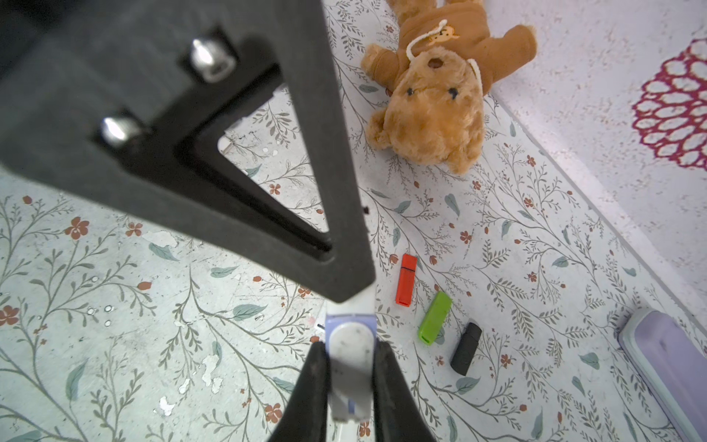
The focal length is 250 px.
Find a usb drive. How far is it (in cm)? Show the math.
Pixel: (349, 367)
Edge pixels: (327, 353), (374, 352)
Apparent span = sqrt((374 - 327)^2 + (353 - 352)^2) = 47 px
True span ≈ 1.6 cm
Depth = focal length * true span / apparent span = 250 * 1.6 / 47 = 8.5 cm
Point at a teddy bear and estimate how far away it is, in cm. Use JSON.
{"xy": [439, 96], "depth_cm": 27.0}
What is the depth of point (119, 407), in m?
0.205
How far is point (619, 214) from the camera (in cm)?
42.6
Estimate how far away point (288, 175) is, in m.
0.300
